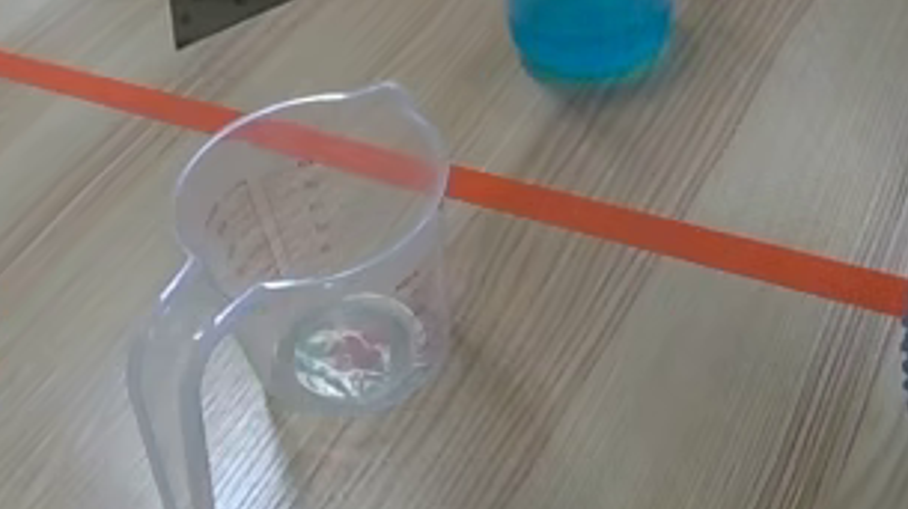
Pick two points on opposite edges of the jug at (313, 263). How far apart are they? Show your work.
Real size ≈ 12.2 cm
Endpoints: (132, 394), (449, 167)
Size in pixels = √((449 − 132)² + (394 − 167)²) = 390 px
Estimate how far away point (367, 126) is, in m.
0.41
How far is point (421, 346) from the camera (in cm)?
40.4
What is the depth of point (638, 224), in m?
0.47
